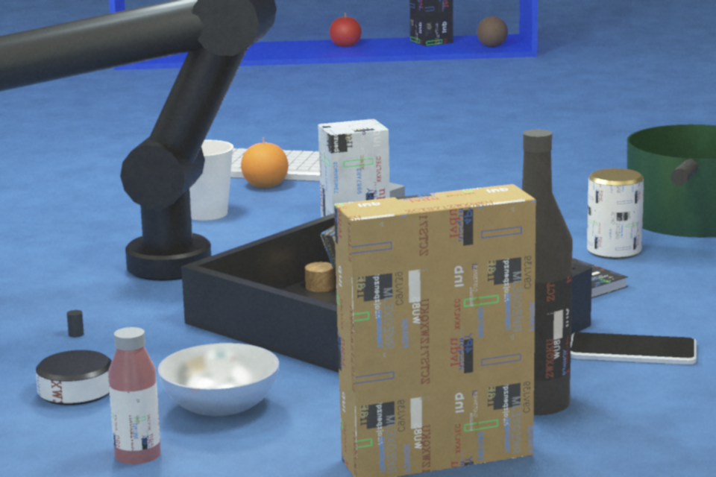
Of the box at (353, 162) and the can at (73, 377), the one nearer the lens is the can.
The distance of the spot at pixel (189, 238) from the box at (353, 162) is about 0.26 m.
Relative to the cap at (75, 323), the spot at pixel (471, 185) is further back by 0.60 m.
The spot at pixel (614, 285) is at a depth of 2.13 m.
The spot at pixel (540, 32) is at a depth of 3.79 m.
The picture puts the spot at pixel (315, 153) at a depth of 2.76 m.
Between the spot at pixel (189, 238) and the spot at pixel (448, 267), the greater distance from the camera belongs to the spot at pixel (189, 238).
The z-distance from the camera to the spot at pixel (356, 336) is 1.58 m.
